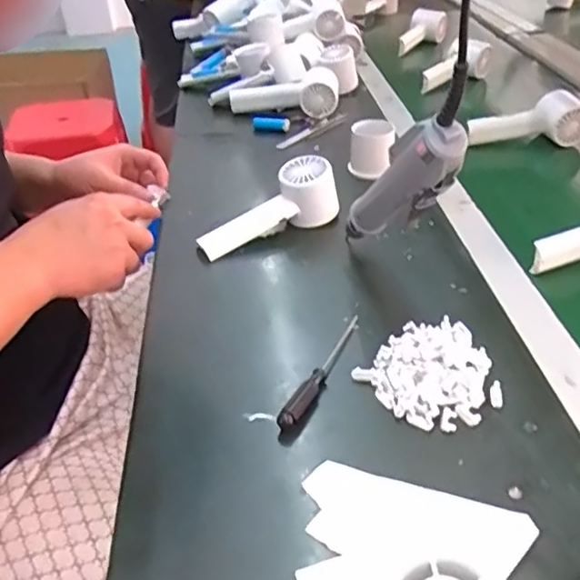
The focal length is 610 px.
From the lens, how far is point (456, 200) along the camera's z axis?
665 millimetres

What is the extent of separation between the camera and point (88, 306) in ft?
2.520

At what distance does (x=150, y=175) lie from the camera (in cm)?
72.9

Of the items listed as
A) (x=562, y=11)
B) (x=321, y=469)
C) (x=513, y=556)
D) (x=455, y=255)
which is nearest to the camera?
(x=513, y=556)

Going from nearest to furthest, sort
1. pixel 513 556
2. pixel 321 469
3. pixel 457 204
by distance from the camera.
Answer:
pixel 513 556 → pixel 321 469 → pixel 457 204

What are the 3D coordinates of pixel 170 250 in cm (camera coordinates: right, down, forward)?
(-12.6, -4.2, 64.7)

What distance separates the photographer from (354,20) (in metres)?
1.182

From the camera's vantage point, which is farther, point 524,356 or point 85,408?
point 85,408

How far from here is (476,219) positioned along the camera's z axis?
25.15 inches

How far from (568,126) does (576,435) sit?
524 millimetres

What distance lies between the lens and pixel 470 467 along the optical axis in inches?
15.53

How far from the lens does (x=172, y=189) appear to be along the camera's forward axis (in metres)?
0.730

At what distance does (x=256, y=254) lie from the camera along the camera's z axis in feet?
2.029

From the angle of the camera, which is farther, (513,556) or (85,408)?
(85,408)

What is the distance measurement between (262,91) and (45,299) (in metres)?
0.524

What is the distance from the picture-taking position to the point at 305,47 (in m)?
1.070

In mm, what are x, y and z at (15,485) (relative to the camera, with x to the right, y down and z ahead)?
(-258, 183, 576)

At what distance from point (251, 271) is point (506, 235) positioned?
0.422 meters

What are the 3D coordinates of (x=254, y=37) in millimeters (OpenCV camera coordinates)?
(-63, -446, 1082)

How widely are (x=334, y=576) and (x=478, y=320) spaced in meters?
0.253

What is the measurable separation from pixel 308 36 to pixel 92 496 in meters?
0.845

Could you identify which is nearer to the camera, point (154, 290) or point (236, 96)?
point (154, 290)

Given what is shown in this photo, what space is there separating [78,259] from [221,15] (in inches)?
31.99
